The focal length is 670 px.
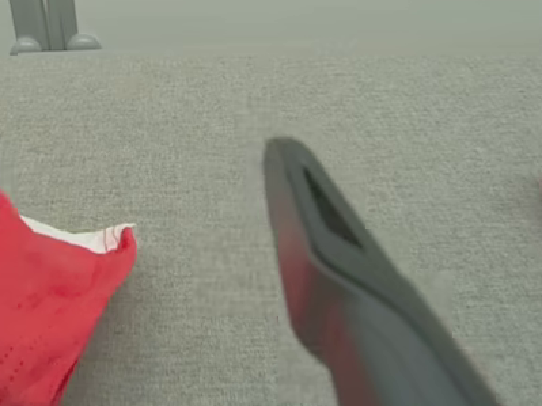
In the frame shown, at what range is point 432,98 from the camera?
0.40 metres

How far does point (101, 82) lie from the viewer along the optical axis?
394 mm

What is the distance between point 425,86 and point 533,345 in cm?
18.0

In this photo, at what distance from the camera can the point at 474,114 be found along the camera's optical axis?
38.2 cm

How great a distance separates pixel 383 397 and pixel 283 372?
0.17m

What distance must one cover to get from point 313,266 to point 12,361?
124mm

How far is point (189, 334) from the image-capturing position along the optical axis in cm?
25.4

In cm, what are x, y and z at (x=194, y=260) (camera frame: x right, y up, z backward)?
(-3.1, -2.4, -28.1)

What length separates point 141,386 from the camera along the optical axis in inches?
9.32

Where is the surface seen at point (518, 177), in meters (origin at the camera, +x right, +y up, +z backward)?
(0.109, 0.013, -0.341)

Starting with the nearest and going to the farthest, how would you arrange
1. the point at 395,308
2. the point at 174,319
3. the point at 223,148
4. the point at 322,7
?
1. the point at 395,308
2. the point at 174,319
3. the point at 223,148
4. the point at 322,7

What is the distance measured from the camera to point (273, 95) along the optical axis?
39.0 centimetres

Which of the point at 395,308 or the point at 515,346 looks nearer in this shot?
the point at 395,308

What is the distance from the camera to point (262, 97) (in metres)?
0.39

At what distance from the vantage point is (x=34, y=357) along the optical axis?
0.605ft

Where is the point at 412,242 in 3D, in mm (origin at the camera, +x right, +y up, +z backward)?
(55, -15, -300)

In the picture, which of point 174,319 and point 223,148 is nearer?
point 174,319

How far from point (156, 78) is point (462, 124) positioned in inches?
6.67

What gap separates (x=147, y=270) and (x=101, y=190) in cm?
5.5

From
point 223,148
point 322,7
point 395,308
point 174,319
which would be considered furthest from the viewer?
point 322,7

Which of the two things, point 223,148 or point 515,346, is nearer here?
point 515,346

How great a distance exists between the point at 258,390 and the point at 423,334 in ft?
0.56

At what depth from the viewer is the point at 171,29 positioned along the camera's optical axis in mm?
732
